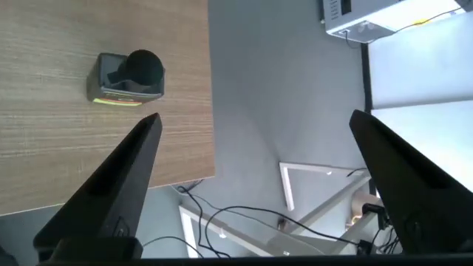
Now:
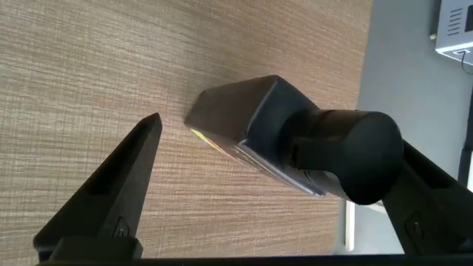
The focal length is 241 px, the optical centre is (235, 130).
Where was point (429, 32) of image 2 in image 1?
[319, 19]
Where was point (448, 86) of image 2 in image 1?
[342, 60]
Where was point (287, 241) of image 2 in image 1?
[176, 162]
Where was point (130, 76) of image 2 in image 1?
[34, 61]
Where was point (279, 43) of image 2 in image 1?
[141, 32]
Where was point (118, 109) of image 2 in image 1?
[30, 82]
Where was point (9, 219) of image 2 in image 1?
out of view
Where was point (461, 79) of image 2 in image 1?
[351, 53]
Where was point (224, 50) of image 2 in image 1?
[100, 40]
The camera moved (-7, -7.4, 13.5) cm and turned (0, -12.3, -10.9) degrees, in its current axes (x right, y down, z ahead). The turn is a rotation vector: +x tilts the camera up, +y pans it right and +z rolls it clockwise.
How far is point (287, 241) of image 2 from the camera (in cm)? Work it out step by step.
Same point in image 1: (176, 162)
Lens distortion: small
Without the rotation = (176, 162) rotated by (0, 12.3, 10.9) degrees = (224, 154)
Disparity in y = 154 - 241 = -87 px
Pixels from centre = 154 - 130 = 24 px
Depth = (focal length * move down - pixels from centre * move ahead) / disparity = (241 * (-7.4) - 24 * 13.5) / (-87) = (-1783.4 - 324) / (-87) = -2107.4 / (-87) = 24.2 cm
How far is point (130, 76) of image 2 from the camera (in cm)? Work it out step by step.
Same point in image 1: (34, 61)
Lens distortion: small
Without the rotation = (34, 61) rotated by (0, 12.3, 10.9) degrees = (123, 42)
Disparity in y = 42 - 76 = -34 px
Pixels from centre = 42 - 130 = -88 px
Depth = (focal length * move down - pixels from centre * move ahead) / disparity = (241 * (-7.4) - (-88) * 13.5) / (-34) = (-1783.4 - (-1188)) / (-34) = -595.4 / (-34) = 17.5 cm
